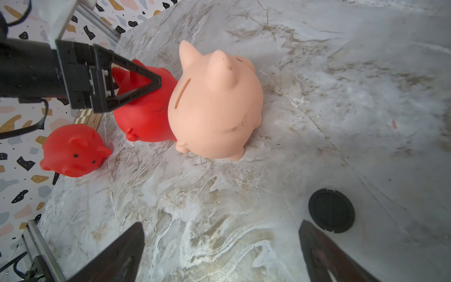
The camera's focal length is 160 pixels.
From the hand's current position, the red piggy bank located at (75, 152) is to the left.
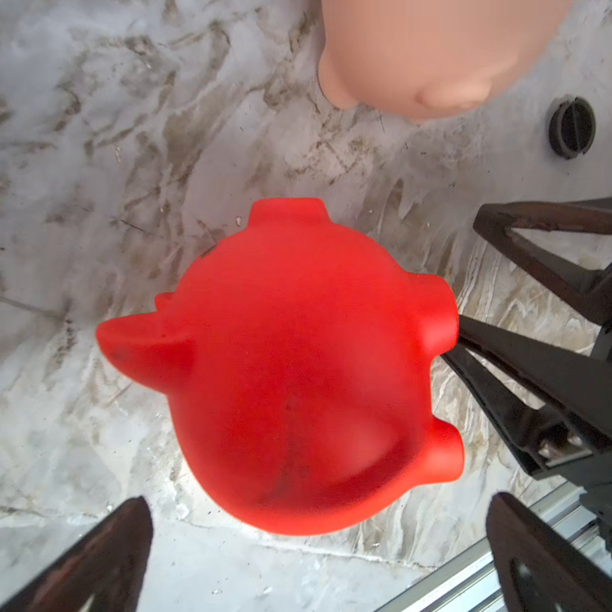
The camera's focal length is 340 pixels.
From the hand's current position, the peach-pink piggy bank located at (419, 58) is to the right.
